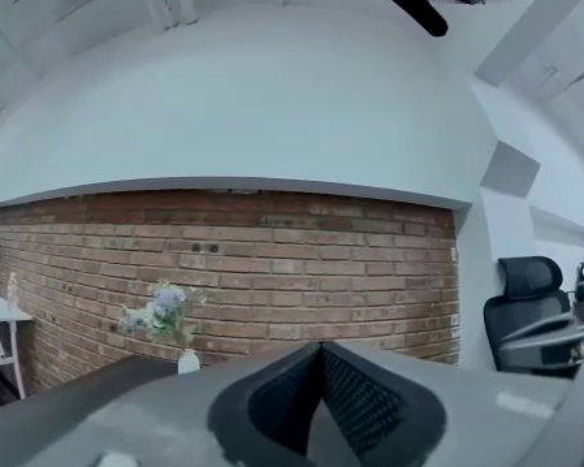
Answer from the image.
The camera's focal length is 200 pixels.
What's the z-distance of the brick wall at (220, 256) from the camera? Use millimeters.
712 mm

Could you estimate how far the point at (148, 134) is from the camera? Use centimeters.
68.4 cm

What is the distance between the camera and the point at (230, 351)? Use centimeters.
63.0 cm

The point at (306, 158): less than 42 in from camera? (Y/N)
Y

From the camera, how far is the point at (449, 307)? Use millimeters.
665 mm

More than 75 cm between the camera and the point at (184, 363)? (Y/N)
N

